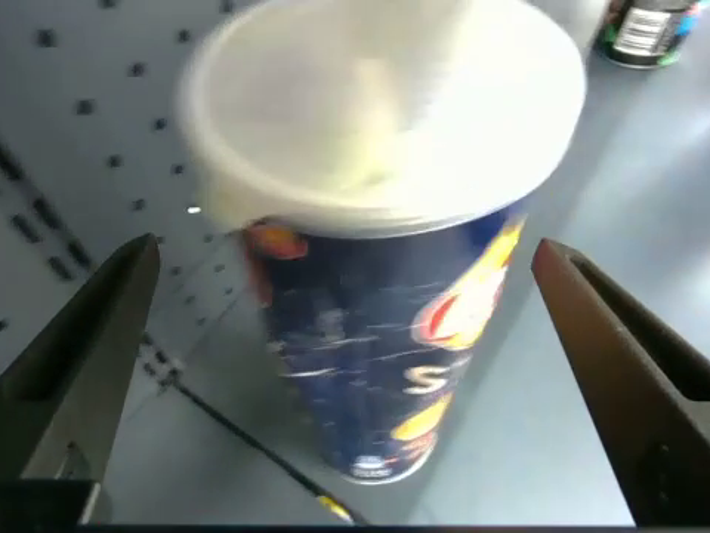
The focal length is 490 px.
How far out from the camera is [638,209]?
1.116 feet

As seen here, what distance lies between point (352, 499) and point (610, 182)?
275 millimetres

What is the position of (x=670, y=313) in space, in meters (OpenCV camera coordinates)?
(0.180, 0.027, 0.294)

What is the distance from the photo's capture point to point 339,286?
0.093m

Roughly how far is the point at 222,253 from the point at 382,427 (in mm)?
160

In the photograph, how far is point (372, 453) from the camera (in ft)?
0.625

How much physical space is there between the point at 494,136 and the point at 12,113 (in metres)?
0.159

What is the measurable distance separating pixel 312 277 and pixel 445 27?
5.3cm

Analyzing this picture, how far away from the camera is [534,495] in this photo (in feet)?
0.782

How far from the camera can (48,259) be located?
0.187 meters

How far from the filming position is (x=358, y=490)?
24.2 cm

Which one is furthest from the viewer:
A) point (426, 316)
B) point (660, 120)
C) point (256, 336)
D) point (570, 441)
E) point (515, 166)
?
point (660, 120)

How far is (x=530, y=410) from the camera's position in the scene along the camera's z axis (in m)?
0.263

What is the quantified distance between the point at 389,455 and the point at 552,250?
0.371 feet

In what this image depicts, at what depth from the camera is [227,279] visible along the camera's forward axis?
294 mm

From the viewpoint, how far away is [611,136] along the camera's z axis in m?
0.384

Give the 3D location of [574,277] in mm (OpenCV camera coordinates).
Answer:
(48, 2, 110)

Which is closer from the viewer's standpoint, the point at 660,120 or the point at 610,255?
the point at 610,255

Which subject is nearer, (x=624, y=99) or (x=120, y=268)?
(x=120, y=268)

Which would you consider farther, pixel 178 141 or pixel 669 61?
pixel 669 61

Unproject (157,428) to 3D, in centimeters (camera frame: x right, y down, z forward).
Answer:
(-11.0, 9.1, 26.1)

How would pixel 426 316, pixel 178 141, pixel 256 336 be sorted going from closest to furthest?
pixel 426 316 < pixel 178 141 < pixel 256 336

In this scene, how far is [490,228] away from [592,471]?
212 mm
